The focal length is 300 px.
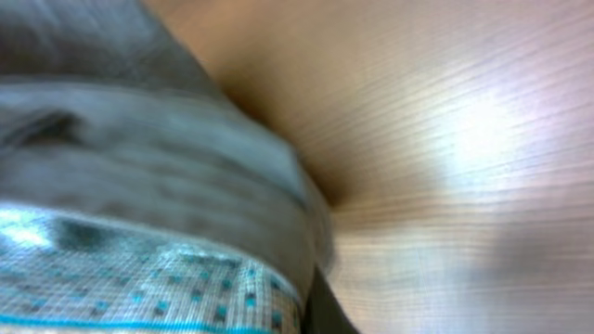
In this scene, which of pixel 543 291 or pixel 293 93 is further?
pixel 293 93

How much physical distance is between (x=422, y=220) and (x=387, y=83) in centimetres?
14.9

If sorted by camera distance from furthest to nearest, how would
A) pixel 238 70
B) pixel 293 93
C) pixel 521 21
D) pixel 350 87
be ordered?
1. pixel 238 70
2. pixel 293 93
3. pixel 350 87
4. pixel 521 21

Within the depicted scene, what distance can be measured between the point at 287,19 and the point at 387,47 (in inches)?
6.04

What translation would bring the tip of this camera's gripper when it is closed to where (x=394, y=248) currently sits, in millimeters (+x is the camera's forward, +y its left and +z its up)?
(215, -104, -50)

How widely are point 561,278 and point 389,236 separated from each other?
0.138m

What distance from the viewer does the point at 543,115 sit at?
253 mm

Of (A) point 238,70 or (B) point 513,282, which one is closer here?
(B) point 513,282

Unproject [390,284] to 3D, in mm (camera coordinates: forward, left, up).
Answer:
(308, -99, -122)

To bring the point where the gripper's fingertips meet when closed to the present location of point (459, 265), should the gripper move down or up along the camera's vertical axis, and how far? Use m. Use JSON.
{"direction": "down", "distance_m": 0.058}

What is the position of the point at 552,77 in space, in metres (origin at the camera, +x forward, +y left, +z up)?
(0.252, -0.218, 0.075)

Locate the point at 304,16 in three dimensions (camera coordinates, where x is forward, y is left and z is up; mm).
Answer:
(395, -14, 197)

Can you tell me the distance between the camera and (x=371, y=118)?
334 millimetres

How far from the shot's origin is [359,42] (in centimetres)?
35.0

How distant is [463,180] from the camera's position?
28.1 cm

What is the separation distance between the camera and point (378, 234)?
1.050 ft

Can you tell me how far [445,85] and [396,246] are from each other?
169 millimetres

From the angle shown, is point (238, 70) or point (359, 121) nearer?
point (359, 121)

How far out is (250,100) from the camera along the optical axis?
1.424 ft

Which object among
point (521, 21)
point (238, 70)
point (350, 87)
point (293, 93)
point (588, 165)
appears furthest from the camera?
point (238, 70)

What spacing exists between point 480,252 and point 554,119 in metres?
0.129

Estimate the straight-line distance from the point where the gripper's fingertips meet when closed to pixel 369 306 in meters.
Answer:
0.263

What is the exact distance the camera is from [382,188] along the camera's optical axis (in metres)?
0.321

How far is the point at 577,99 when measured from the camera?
0.795ft

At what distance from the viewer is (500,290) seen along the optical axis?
0.259 meters

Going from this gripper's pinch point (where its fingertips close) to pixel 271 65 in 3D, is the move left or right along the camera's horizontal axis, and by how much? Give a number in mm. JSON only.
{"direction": "left", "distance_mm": 32}

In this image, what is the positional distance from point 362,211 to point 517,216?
0.456 feet
